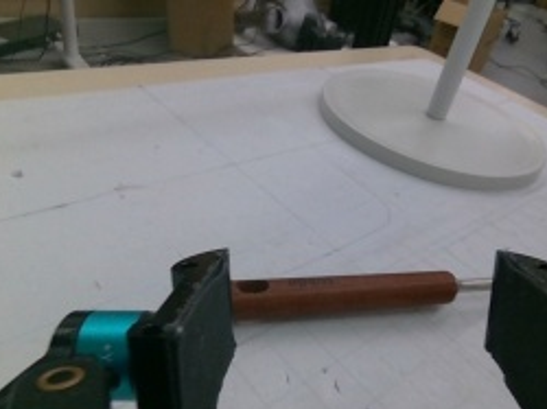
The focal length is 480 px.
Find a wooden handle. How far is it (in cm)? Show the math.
Location: (333, 294)
Edge pixels: (343, 277), (345, 312)
Apparent span = √((345 - 343)² + (312 - 277)²) = 35 px
True span ≈ 1.6 cm
Distance = focal length · true span / apparent span = 480 · 1.6 / 35 = 21.9 cm
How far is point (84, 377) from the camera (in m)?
0.066
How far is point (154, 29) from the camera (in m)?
2.323
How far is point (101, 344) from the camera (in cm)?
7.8
